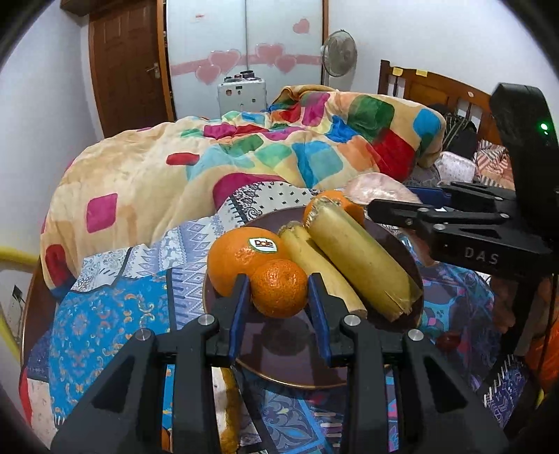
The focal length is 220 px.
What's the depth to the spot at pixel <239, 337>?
Somewhere near 7.4 centimetres.
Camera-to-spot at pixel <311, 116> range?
Looks like 74.1 centimetres.
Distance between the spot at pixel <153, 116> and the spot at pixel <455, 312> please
Around 268.5 centimetres, point to point.
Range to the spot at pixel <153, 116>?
The camera is 186.8 centimetres from the spot at pixel <153, 116>.
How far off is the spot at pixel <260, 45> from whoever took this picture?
139.4 centimetres, roughly.
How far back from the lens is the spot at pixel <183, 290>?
Maybe 18.8 centimetres.
